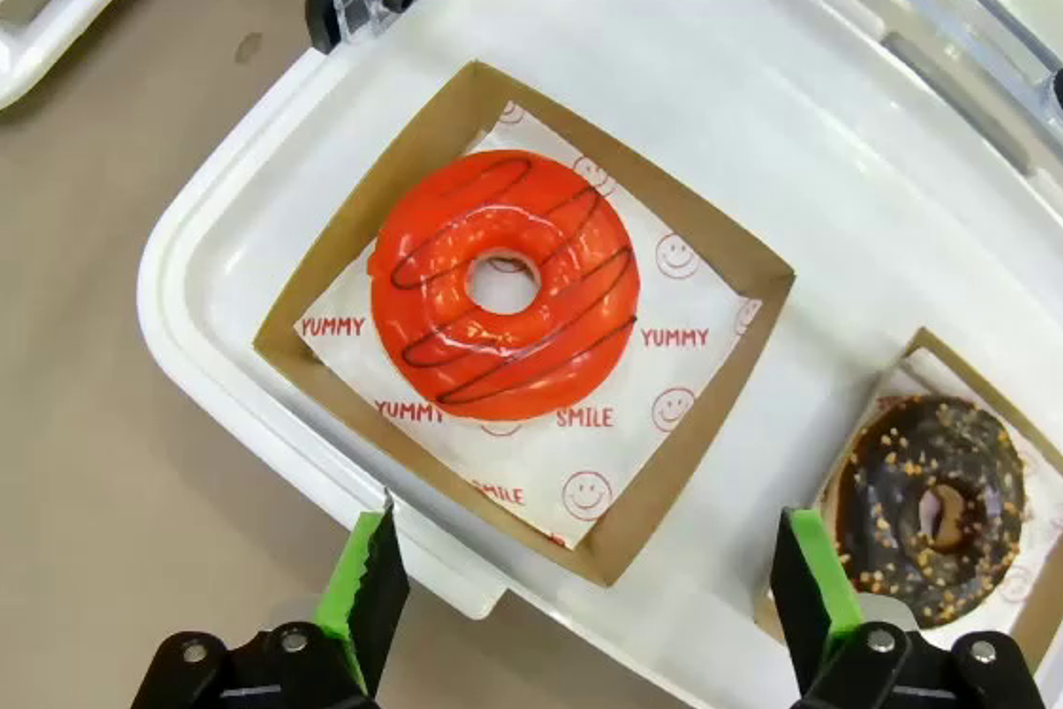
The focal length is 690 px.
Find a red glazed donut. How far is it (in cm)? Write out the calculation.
Location: (489, 366)
Endpoints: (377, 328), (630, 243)
Span in the image = √((630 − 377)² + (328 − 243)²) = 267 px
Real span ≈ 8.8 cm
Distance from the camera = focal length × real span / span in the image = 690 × 8.8 / 267 = 22.7 cm
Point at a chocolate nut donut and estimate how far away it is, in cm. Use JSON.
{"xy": [933, 501], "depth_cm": 23.5}
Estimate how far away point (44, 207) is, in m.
0.235
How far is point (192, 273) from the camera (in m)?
0.217
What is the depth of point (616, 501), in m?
0.242
